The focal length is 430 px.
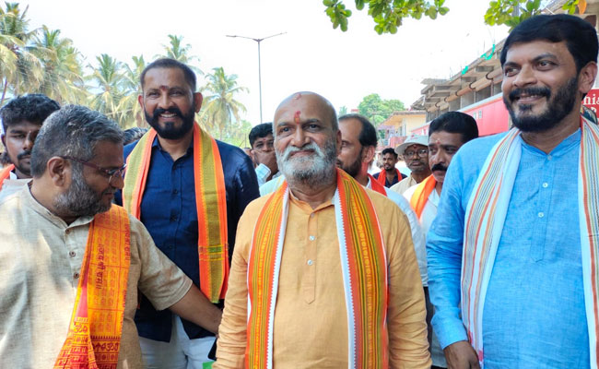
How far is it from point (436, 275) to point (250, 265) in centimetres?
90

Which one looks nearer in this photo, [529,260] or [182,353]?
[529,260]

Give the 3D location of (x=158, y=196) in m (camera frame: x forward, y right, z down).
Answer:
(2.64, -0.86, 0.08)

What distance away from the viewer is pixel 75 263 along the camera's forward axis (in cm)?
197

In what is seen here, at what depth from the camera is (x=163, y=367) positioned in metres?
2.63

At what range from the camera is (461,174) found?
208 cm

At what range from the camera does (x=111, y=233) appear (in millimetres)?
2119

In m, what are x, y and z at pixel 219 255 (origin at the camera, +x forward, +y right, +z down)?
(2.62, -0.48, 0.43)

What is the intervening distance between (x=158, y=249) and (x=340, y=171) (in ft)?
3.57

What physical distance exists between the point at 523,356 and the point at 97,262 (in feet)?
6.21

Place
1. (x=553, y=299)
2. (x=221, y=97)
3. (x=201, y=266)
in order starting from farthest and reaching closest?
(x=221, y=97), (x=201, y=266), (x=553, y=299)

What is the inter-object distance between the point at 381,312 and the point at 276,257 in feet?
1.76

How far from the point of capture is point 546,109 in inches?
70.6

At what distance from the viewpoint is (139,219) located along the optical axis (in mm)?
2633

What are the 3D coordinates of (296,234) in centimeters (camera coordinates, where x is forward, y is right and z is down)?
(205, -2, 24)

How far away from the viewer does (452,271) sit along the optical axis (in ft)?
6.87

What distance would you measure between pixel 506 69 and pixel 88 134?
1935mm

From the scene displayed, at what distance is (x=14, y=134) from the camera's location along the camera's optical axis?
2.68 m

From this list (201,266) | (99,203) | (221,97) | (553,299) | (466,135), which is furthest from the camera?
(221,97)

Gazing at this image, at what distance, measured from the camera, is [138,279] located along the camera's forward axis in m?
2.29

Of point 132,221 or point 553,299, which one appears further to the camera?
point 132,221

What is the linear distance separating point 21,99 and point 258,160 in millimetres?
3036

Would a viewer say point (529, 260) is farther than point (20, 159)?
No
